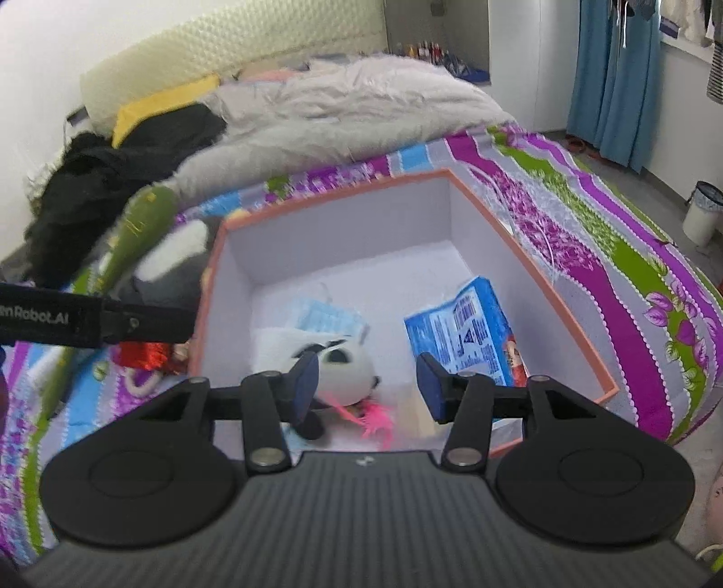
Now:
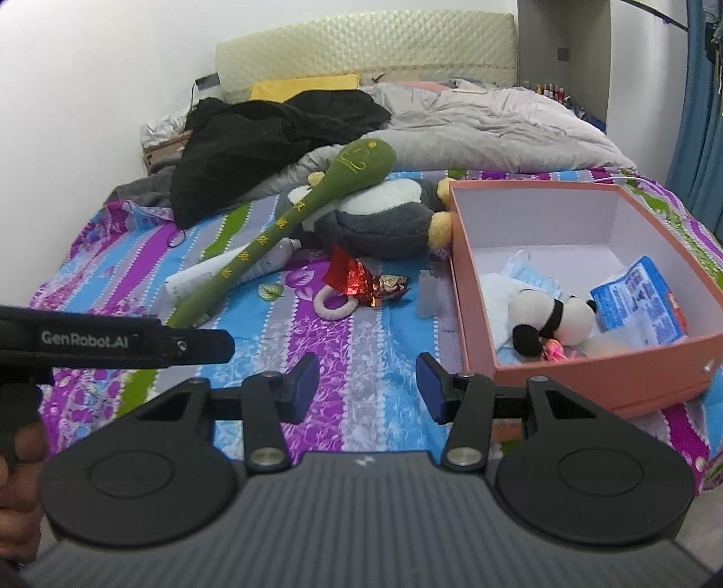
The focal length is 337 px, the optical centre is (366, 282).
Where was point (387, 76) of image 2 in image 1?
[247, 70]
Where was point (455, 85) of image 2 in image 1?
[308, 67]
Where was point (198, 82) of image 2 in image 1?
[69, 119]
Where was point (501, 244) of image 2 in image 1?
[308, 271]
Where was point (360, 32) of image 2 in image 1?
[215, 30]
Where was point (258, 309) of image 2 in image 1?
[93, 390]
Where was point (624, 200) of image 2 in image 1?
[458, 189]
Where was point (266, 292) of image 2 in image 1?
[98, 371]
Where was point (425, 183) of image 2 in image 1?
[214, 221]
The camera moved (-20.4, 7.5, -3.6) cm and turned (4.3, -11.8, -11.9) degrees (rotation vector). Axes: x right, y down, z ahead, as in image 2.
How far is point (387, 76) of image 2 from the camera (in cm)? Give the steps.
Same point in image 1: (247, 70)
Lens distortion: too large to triangulate
Depth by eye ≈ 167.9 cm
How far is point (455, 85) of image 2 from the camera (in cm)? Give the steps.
Same point in image 1: (308, 67)
Lens distortion: too large to triangulate
Depth by eye ≈ 122.8 cm
